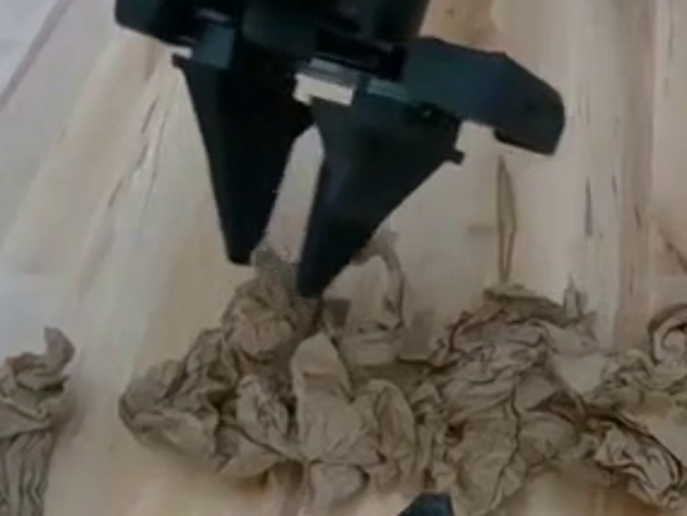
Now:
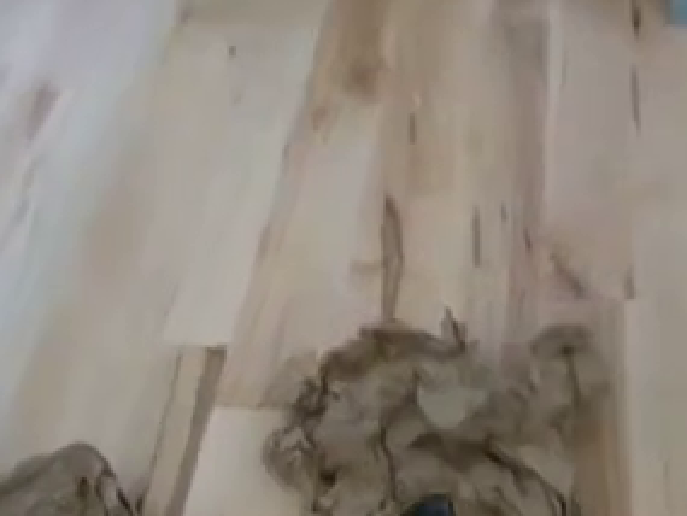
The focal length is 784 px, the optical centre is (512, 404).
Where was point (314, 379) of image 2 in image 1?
[443, 338]
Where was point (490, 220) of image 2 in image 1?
[601, 192]
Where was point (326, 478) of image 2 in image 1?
[453, 432]
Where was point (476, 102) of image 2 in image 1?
[585, 72]
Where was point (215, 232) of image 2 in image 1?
hidden
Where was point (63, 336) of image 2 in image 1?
[191, 279]
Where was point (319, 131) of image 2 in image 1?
hidden
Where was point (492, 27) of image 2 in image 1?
out of view
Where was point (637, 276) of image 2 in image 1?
out of view
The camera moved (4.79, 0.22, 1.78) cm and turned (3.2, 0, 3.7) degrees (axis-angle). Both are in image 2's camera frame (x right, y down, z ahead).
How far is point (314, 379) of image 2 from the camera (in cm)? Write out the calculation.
Match in image 1: (443, 338)
Lens distortion: small
Corrected for the turn = (443, 338) rotated by (-3.2, 0, -3.7) degrees = (441, 386)
Parallax in x = 441 − 314 = 127 px
Pixels from centre = 441 − 512 = -71 px
Depth = (focal length × move right − pixels from centre × move ahead) ÷ parallax = (784 × 4.79 − (-71) × 1.78) ÷ 127 = (3755.36 − (-126.38)) ÷ 127 = 3881.74 ÷ 127 = 30.6 cm
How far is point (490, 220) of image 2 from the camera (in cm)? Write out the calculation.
Match in image 1: (601, 192)
Lens distortion: small
Corrected for the turn = (601, 192) rotated by (-3.2, 0, -3.7) degrees = (588, 233)
Parallax in x = 588 − 490 = 98 px
Pixels from centre = 588 − 512 = 76 px
Depth = (focal length × move right − pixels from centre × move ahead) ÷ parallax = (784 × 4.79 − 76 × 1.78) ÷ 98 = (3755.36 − 135.28) ÷ 98 = 3620.08 ÷ 98 = 36.9 cm
